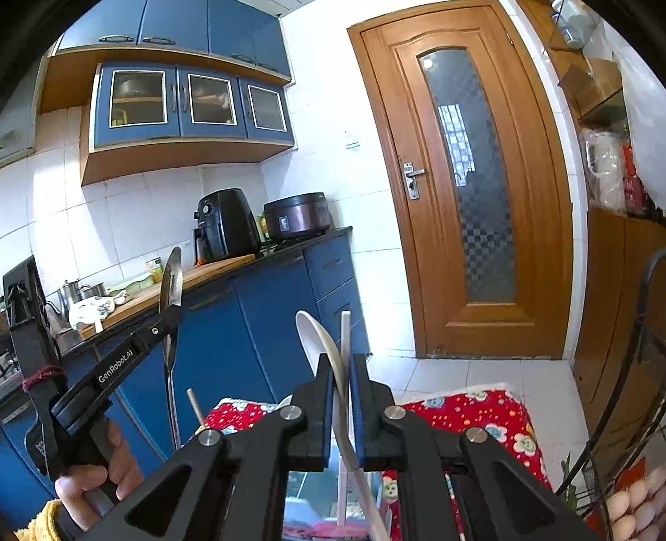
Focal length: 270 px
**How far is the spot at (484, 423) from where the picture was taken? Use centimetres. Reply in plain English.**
From the lens, the spot at (484, 423) is about 28.9 cm away.

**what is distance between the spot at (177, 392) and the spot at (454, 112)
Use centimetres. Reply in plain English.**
The Euclidean distance from the spot at (177, 392) to the spot at (454, 112) measures 148.6 cm.

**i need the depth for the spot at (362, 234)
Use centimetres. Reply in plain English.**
Relative to the camera, the spot at (362, 234) sits at a depth of 139.3 cm.

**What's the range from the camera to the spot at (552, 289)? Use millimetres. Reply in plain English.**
From the lens, the spot at (552, 289) is about 938 mm away.

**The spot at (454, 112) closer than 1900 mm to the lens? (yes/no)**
yes

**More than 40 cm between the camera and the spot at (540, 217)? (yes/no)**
yes

